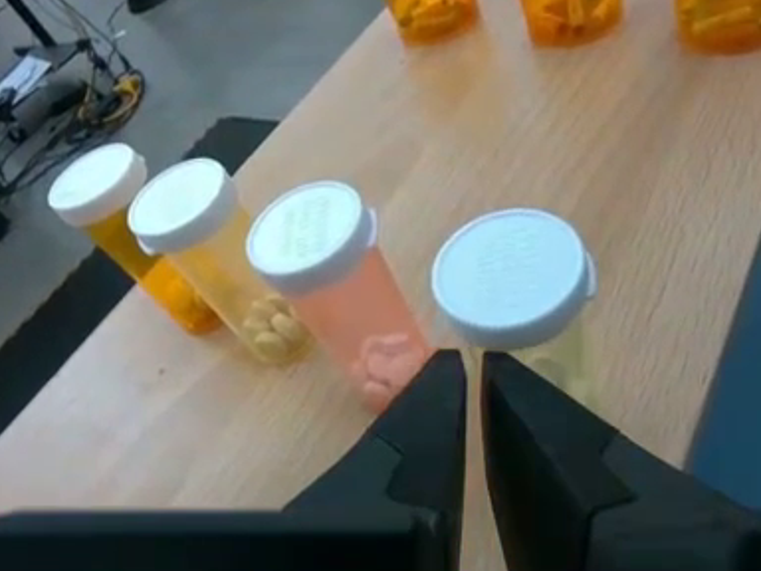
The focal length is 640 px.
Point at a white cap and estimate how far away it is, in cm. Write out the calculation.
Location: (512, 272)
Endpoints: (450, 321), (577, 236)
Apparent size = √((577 − 450)² + (321 − 236)²) = 153 px
Physical size ≈ 2.6 cm
Distance = focal length × physical size / apparent size = 640 × 2.6 / 153 = 10.9 cm
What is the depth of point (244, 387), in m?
0.192
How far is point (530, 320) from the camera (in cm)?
10.1
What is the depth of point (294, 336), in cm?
18.9
